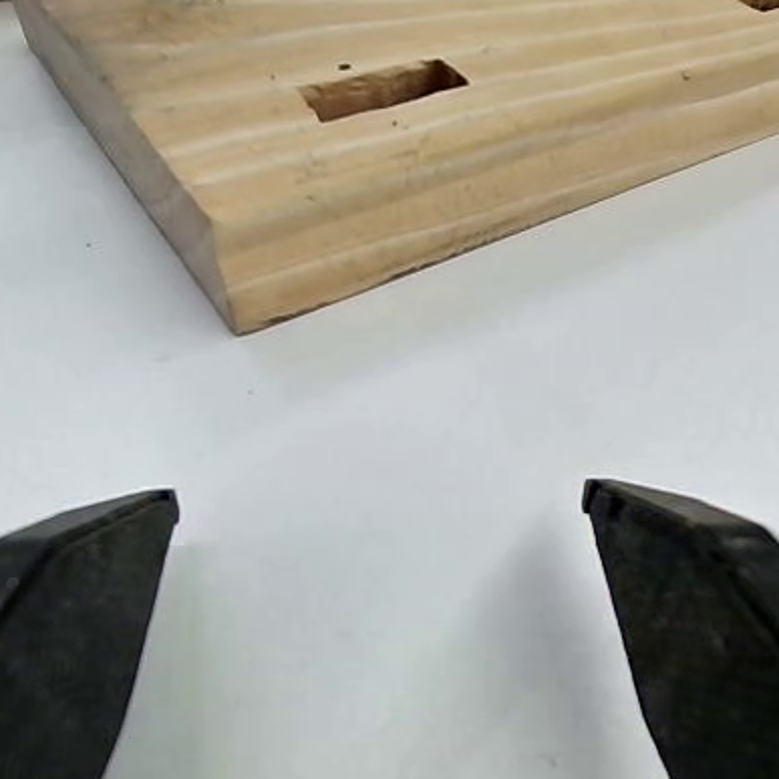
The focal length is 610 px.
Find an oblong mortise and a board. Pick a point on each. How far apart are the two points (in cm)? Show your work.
Oblong mortise: at (401, 83), depth ≈ 15.6 cm
Board: at (343, 107), depth ≈ 15.1 cm
Difference in the image plane ≈ 1.7 cm
Depth difference = 15.6 - 15.1 = 0.5 cm
Distance = √(difference in the image plane² + depth difference²) = √(1.7² + 0.5²) = 1.8 cm
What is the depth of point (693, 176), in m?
0.196
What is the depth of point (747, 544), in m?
0.066
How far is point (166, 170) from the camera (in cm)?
12.7
